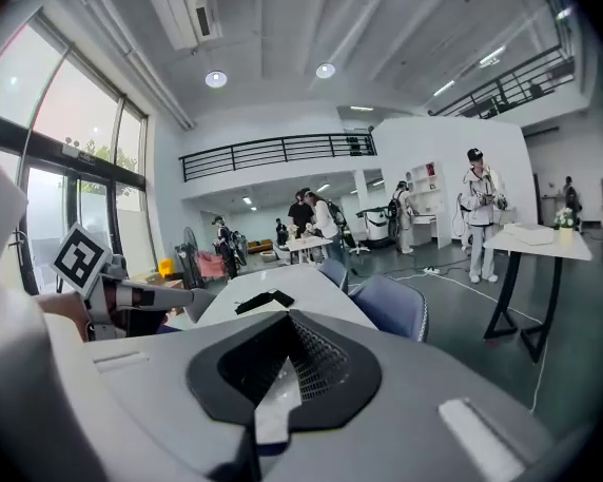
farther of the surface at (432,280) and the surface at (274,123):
the surface at (274,123)
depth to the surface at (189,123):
3.3 m
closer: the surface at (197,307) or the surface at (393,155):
the surface at (197,307)
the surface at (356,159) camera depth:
4.3 m
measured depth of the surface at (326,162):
4.2 m
